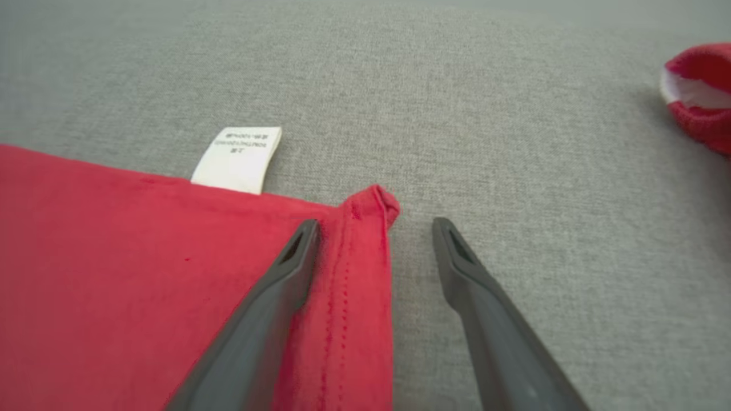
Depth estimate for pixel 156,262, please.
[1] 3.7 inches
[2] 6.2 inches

1

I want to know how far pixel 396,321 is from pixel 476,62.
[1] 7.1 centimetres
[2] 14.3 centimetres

2

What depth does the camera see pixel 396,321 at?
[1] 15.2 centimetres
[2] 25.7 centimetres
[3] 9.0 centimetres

3

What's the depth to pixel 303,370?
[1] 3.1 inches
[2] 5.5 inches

1

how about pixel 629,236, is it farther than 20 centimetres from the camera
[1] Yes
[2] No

2

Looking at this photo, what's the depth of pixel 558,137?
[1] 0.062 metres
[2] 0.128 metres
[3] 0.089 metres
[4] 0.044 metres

2

